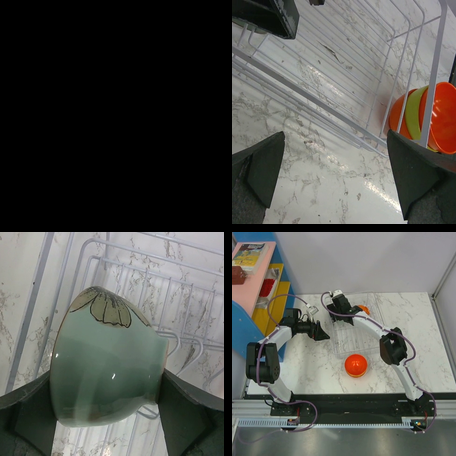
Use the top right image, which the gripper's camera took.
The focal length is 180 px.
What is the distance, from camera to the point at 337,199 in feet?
0.879

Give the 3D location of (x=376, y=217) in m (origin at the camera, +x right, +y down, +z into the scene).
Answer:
(0.054, 0.174, 0.302)

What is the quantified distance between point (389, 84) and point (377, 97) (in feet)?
0.165

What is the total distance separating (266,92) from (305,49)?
0.095 m

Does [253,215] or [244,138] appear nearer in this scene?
[253,215]

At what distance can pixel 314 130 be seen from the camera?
26.8 cm

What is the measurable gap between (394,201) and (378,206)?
0.133 ft

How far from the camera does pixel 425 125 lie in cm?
23.4

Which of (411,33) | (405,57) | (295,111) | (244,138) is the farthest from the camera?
(411,33)

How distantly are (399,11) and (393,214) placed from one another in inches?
17.77

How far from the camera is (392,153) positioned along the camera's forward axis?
135 millimetres

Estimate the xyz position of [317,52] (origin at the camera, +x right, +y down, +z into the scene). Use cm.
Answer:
(-4.3, -9.7, 29.6)

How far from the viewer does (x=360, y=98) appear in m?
0.328

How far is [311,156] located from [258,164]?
0.162 metres

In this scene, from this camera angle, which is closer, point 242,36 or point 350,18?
point 242,36

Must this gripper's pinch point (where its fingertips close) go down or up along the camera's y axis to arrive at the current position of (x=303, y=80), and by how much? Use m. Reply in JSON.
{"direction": "up", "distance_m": 0.066}

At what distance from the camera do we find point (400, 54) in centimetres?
42.3

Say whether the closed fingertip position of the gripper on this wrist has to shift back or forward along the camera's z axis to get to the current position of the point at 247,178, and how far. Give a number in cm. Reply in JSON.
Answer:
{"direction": "back", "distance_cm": 6.2}

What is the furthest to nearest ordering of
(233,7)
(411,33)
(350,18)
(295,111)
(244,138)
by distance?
(411,33) > (350,18) > (295,111) > (244,138) > (233,7)

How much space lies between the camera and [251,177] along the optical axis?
9.0 centimetres

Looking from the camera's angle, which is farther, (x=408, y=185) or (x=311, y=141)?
(x=311, y=141)

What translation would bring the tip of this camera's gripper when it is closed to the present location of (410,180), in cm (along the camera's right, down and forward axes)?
(4.4, 1.9, -4.7)

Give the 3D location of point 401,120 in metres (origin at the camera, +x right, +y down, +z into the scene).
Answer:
(0.094, 0.013, 0.298)

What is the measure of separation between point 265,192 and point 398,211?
11.71 inches

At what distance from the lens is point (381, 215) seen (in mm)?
308

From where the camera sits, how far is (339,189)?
272 millimetres

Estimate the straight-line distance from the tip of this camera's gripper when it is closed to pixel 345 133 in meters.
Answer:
0.147
